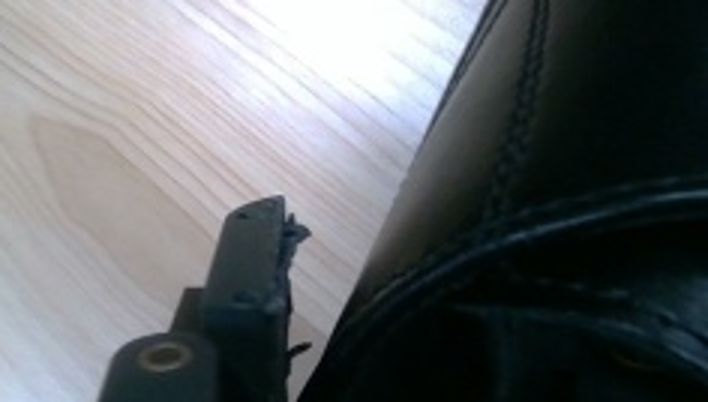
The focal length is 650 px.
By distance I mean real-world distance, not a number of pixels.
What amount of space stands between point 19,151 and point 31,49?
3.2 centimetres

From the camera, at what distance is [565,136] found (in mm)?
68

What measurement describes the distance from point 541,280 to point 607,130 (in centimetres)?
1.6

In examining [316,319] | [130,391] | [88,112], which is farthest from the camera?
[88,112]

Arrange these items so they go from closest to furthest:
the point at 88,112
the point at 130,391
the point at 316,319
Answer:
the point at 130,391 → the point at 316,319 → the point at 88,112

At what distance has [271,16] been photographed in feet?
0.582

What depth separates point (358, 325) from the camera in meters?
0.076

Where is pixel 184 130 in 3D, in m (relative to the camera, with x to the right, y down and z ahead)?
(-0.046, -0.019, 0.174)

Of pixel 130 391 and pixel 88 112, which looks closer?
pixel 130 391

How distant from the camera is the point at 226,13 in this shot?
0.180 metres

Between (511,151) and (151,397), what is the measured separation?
0.045 metres

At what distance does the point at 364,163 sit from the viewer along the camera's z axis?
0.536ft

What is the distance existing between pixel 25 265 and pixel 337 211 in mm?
89

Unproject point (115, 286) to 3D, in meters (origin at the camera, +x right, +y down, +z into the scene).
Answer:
(-0.063, 0.023, 0.168)

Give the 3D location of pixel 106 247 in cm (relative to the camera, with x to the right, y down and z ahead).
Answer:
(-6.6, 1.2, 17.1)

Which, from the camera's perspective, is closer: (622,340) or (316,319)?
(622,340)

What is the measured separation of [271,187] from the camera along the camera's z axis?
0.166m

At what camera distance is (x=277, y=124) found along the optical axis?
170 mm

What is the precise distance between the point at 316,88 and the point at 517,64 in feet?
0.313

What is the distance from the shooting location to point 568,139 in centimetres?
6.8

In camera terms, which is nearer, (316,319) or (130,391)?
(130,391)

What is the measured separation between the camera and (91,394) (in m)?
0.162
